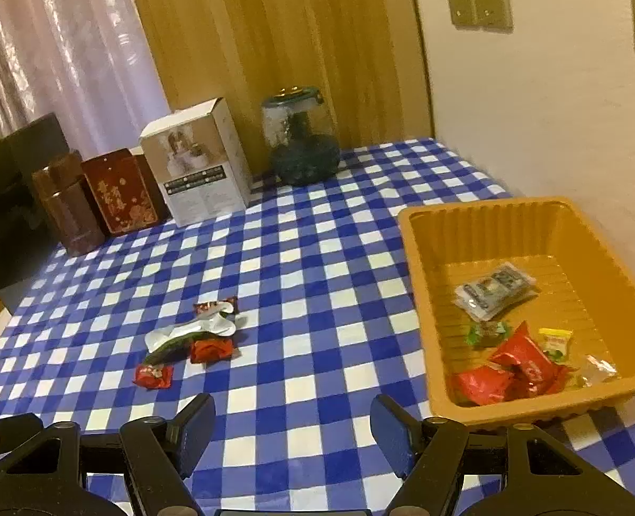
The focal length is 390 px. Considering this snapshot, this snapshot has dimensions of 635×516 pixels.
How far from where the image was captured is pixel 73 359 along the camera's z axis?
0.433 meters

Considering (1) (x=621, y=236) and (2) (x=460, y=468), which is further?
(1) (x=621, y=236)

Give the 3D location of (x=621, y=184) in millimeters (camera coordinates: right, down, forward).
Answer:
(312, -87, 314)

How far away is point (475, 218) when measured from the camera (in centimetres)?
42.0

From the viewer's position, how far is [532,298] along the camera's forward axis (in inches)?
14.46

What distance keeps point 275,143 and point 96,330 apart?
41.5 cm

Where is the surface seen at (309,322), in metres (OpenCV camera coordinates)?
(-0.008, 0.067, 0.411)

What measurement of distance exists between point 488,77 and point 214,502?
63.8cm

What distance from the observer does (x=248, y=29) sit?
0.640 metres

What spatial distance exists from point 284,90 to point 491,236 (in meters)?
0.432

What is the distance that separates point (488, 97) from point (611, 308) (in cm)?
38.6

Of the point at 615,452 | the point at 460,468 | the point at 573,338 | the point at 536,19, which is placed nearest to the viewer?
the point at 460,468

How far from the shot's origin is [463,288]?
0.371 m

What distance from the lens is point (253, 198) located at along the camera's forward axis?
2.335 feet

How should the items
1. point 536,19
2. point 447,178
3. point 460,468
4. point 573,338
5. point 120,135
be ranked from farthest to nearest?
point 120,135 > point 447,178 > point 536,19 > point 573,338 > point 460,468

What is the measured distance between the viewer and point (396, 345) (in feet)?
1.182

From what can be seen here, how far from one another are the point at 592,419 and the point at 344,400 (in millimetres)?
216

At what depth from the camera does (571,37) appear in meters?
0.314

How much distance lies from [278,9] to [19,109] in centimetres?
137.5

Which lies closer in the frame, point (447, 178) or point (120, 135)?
point (447, 178)

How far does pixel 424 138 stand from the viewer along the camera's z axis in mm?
805

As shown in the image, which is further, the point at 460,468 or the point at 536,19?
the point at 536,19

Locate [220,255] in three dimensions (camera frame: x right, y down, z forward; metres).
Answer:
(-0.141, -0.004, 0.566)
